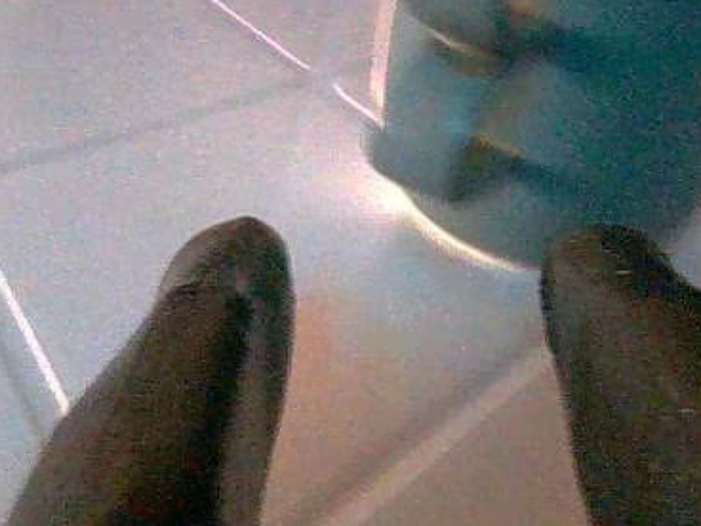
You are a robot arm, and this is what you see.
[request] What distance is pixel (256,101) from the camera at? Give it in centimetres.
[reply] About 21.3 centimetres
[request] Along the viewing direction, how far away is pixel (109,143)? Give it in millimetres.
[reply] About 185 millimetres
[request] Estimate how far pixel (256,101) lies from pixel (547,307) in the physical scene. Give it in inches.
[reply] About 5.4 inches
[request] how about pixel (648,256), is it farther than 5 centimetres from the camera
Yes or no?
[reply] Yes
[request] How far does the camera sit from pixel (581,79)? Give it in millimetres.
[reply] About 123 millimetres
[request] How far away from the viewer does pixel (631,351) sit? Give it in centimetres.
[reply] About 7.3 centimetres
